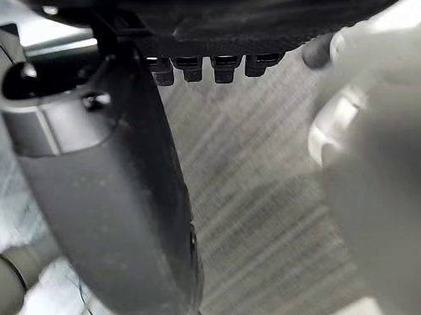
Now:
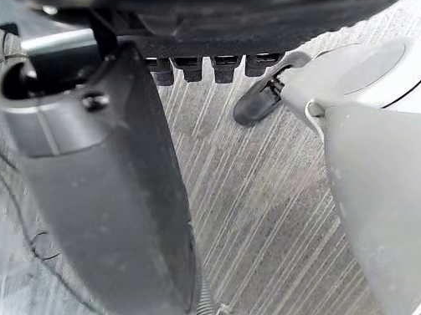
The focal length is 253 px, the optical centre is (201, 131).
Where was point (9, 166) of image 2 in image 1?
hidden
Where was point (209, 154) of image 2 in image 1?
[217, 119]
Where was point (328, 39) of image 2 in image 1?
[364, 38]
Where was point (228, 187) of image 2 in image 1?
[225, 154]
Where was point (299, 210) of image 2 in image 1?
[283, 193]
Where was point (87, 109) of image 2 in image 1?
on the gripper
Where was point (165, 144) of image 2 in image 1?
on the gripper
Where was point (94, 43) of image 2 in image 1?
on the gripper
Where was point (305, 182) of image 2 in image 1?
[298, 169]
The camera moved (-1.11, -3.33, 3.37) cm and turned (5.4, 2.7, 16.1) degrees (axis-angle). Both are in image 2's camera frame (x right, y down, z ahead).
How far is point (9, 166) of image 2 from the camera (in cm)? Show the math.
Match in image 1: hidden, so can't triangulate
Depth by eye ≈ 74.6 cm
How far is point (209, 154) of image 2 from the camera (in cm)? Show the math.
Match in image 1: (217, 119)
Lens distortion: small
Without the rotation = (217, 119) rotated by (-5.4, -2.7, -16.1) degrees = (205, 140)
Disparity in y = 140 - 154 = -14 px
Pixels from centre = 140 - 131 = 9 px
Depth = (focal length * move down - pixels from centre * move ahead) / disparity = (253 * (-3.33) - 9 * 3.37) / (-14) = (-842.49 - 30.33) / (-14) = -872.82 / (-14) = 62.3 cm
